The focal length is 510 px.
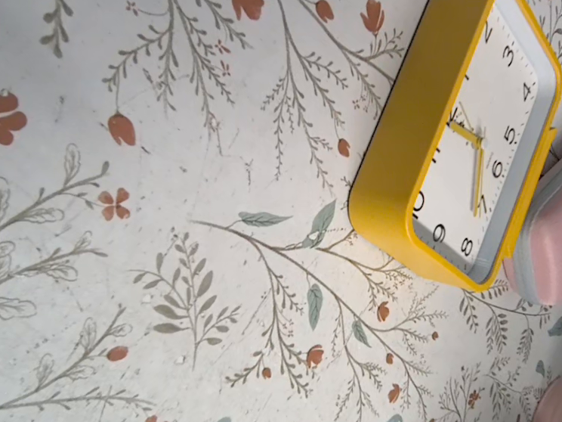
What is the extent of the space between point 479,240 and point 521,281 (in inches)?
3.13

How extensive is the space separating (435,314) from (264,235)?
147 millimetres

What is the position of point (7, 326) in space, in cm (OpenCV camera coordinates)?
(-9.2, 3.8, 18.7)

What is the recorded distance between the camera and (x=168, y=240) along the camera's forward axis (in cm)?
21.6

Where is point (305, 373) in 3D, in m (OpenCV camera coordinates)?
(0.015, 0.081, 0.266)

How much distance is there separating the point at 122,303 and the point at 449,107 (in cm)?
17.0

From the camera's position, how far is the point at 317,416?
10.81 inches

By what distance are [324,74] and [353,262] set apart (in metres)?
0.094

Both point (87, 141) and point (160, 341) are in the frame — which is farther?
point (160, 341)

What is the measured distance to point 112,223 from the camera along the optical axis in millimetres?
203

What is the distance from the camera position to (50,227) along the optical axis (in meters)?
0.191

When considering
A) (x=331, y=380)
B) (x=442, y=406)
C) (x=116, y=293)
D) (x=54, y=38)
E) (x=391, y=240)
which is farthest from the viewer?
(x=442, y=406)

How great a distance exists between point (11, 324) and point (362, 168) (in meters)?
0.168

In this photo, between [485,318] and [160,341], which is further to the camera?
[485,318]

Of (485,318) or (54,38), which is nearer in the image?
(54,38)

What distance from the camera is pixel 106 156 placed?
19.9 cm

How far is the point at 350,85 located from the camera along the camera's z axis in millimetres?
260

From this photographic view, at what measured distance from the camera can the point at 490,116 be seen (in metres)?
0.284

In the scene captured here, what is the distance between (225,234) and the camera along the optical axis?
0.230 m

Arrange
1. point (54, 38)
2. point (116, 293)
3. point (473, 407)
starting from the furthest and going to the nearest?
1. point (473, 407)
2. point (116, 293)
3. point (54, 38)

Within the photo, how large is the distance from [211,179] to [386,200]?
0.276ft

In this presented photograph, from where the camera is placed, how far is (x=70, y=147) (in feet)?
0.629

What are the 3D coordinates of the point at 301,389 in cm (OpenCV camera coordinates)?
(1.2, 8.9, 26.6)
